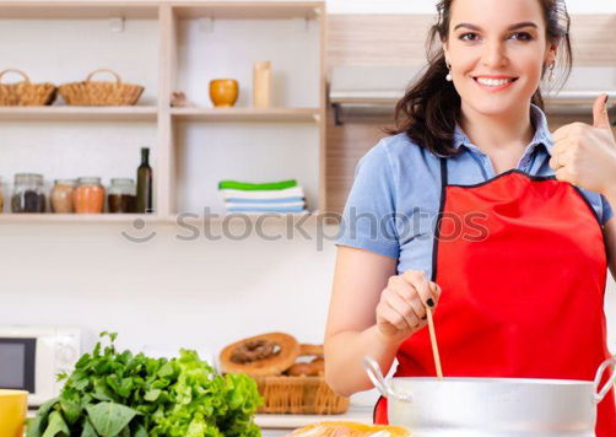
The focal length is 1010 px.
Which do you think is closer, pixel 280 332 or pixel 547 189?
pixel 547 189

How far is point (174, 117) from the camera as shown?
370 cm

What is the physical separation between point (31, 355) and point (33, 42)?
4.06ft

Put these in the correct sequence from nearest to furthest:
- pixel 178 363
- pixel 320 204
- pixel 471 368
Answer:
pixel 178 363 → pixel 471 368 → pixel 320 204

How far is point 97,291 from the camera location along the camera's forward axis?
382 cm

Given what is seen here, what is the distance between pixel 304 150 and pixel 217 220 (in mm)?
447

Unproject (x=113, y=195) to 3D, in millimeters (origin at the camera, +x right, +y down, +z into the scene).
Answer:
(-700, -82, 3645)

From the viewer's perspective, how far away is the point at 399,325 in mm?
1036

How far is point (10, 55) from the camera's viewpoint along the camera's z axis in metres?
3.92

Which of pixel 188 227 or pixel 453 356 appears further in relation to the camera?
pixel 188 227

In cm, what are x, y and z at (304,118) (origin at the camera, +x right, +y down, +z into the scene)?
(-1, -37, 375)

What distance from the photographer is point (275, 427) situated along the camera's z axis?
321cm

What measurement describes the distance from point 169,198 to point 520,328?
7.83 feet

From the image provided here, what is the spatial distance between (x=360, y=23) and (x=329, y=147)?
0.49 metres

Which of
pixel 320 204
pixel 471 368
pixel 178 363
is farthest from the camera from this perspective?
pixel 320 204

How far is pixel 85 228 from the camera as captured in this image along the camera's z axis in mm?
3844

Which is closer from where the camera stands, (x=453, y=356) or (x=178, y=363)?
(x=178, y=363)

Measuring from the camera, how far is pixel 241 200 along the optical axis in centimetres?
357

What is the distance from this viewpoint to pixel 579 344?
53.8 inches

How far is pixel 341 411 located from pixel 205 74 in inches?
55.5

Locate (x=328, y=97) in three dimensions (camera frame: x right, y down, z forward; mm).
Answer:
(74, -442, 3710)

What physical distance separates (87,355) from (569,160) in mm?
547

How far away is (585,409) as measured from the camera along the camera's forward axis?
2.96 ft
